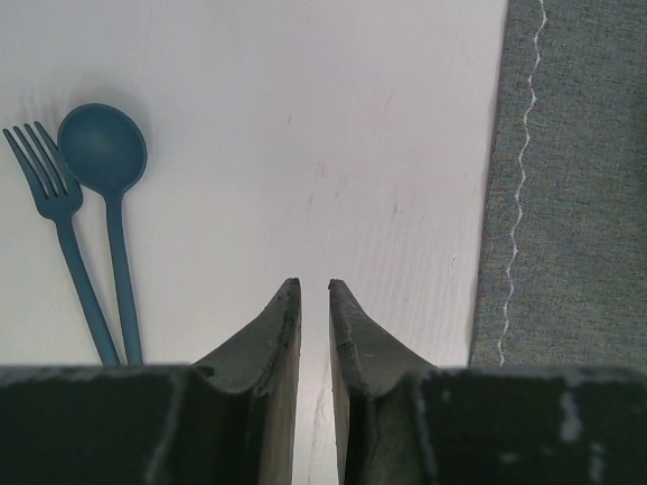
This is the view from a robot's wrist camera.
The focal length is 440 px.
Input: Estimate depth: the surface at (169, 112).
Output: It's 23.0 cm away.
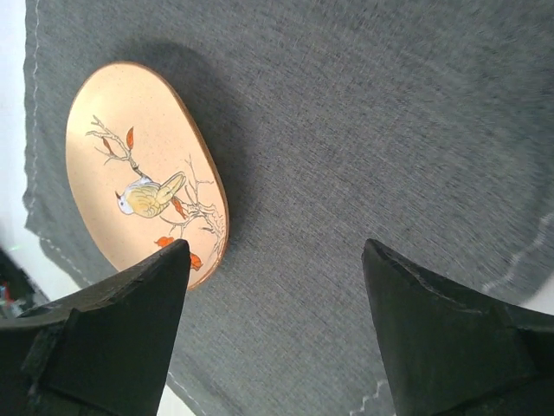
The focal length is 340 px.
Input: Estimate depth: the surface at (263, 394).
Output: It's 32.4 cm away.
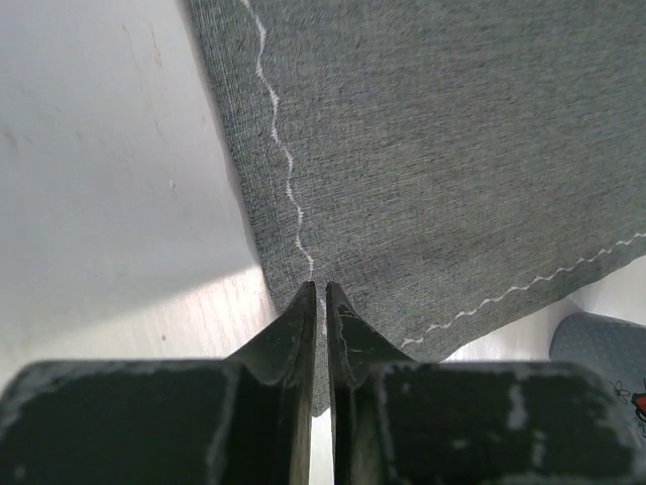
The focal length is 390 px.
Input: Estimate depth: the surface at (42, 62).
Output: It's 11.2 cm away.
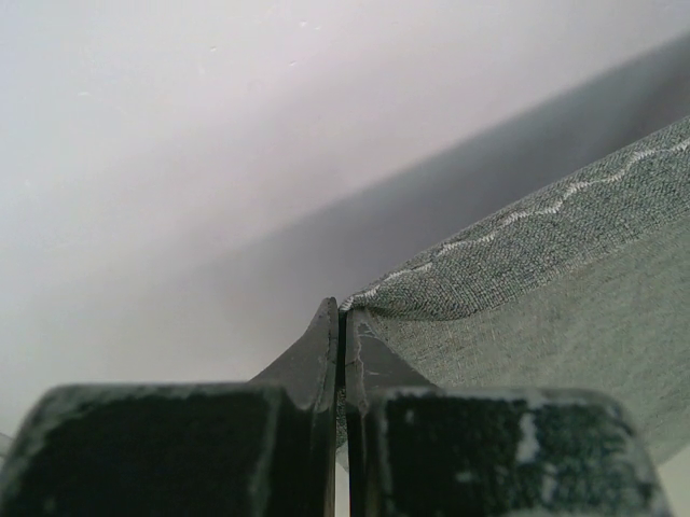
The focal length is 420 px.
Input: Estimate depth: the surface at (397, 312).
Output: It's 14.3 cm away.
